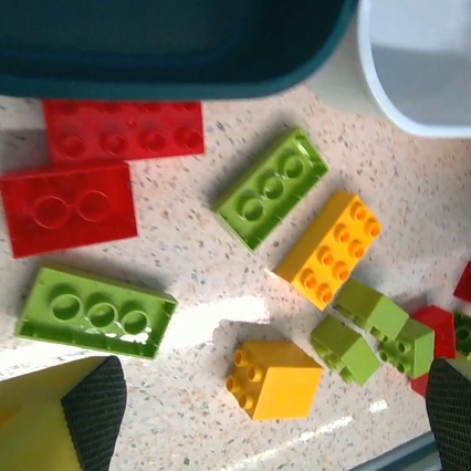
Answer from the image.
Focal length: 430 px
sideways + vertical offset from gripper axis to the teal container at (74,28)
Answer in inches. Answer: 3.2 to the left; 2.5 up
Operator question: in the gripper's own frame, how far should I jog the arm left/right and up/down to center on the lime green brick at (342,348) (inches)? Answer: 1.6 to the right; 4.4 down
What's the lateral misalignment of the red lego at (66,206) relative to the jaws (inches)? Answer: 3.2 to the left
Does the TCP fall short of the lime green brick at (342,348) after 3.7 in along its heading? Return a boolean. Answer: true
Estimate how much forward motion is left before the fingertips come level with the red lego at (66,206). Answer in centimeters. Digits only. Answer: 8.4
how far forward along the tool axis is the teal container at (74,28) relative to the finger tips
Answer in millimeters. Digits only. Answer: 119
